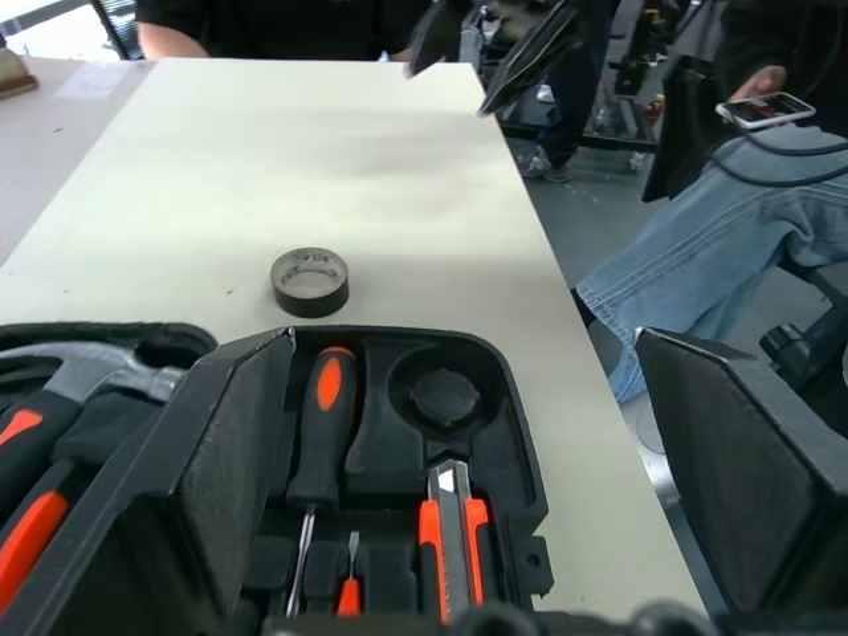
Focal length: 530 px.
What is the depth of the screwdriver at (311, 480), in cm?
22.4
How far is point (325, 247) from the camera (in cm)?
38.3
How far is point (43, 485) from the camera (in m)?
0.211
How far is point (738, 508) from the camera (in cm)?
7.1
